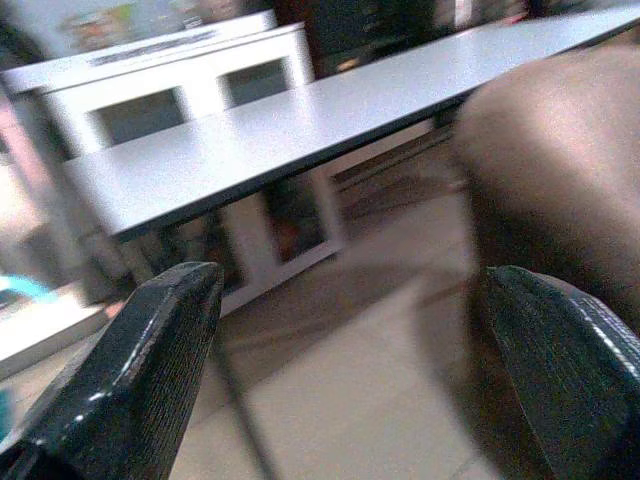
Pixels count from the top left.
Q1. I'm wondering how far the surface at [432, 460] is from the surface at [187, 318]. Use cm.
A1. 89.7 cm

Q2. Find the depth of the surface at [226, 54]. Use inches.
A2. 43.1 in

